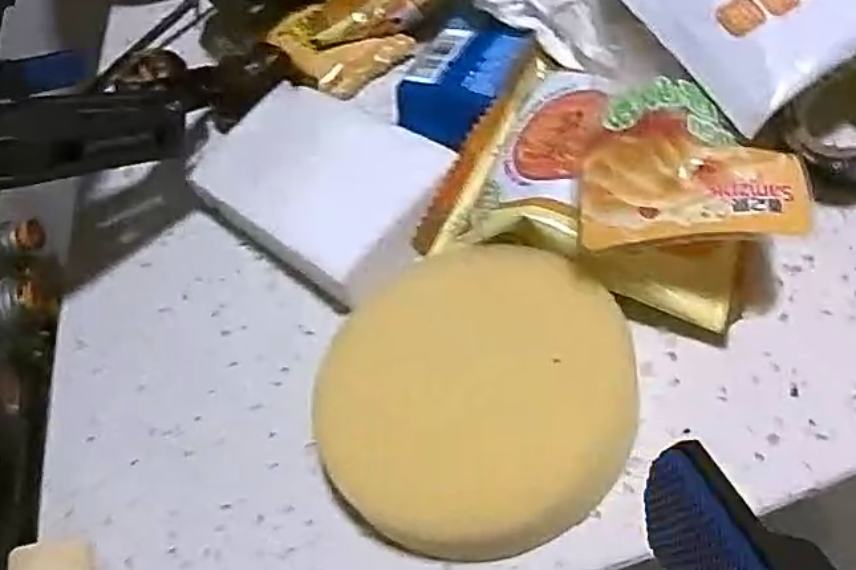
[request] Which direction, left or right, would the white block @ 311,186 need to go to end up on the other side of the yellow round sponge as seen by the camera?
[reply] Right
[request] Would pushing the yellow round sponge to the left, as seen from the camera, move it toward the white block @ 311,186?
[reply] Yes
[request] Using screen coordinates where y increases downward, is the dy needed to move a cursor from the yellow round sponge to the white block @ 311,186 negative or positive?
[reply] Negative
